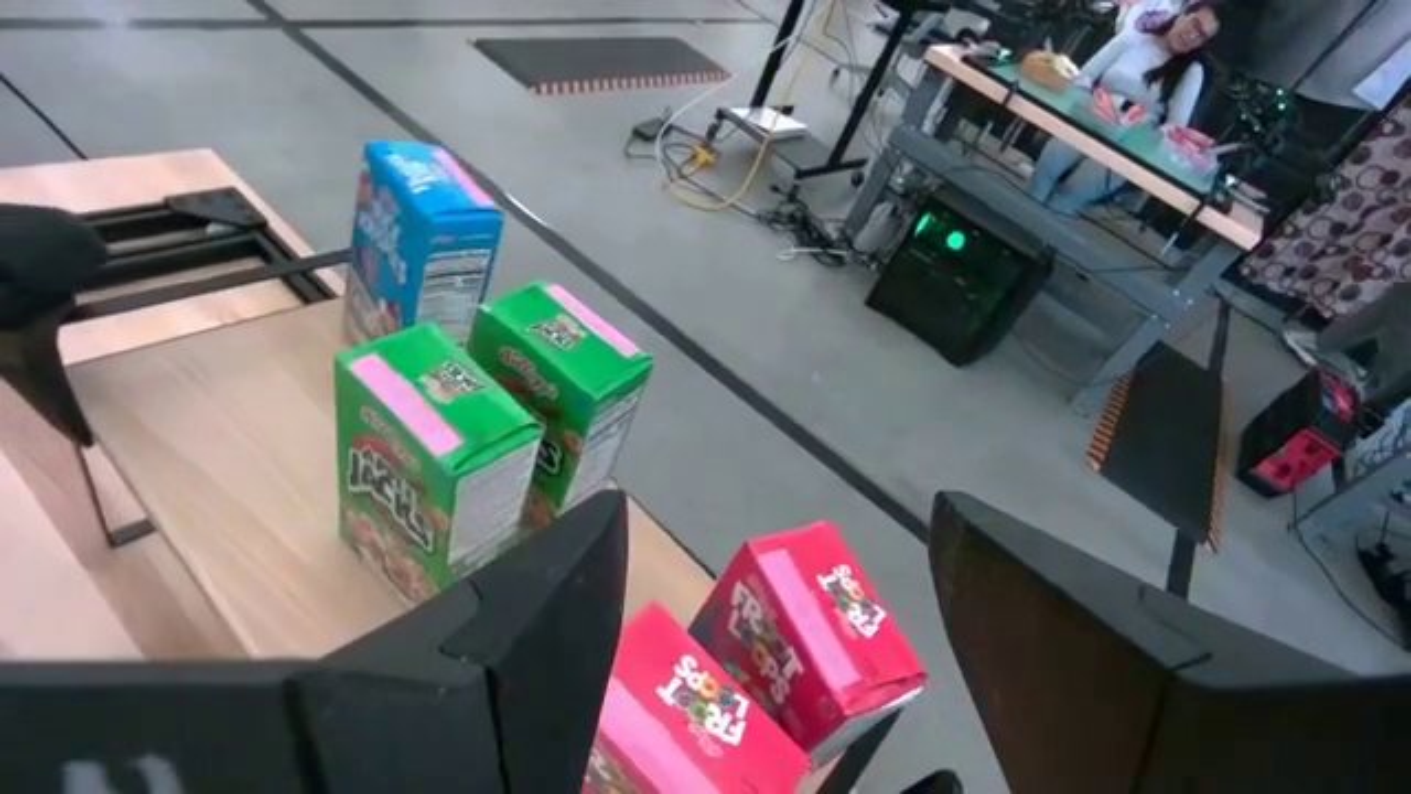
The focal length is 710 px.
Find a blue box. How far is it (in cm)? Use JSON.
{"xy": [428, 221], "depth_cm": 34.4}
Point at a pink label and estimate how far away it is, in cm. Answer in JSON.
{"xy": [389, 387], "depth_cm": 26.3}
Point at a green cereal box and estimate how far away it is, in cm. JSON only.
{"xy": [437, 433], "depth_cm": 25.7}
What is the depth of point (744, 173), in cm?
352.9
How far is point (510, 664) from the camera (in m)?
0.06
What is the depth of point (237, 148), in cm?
226.1
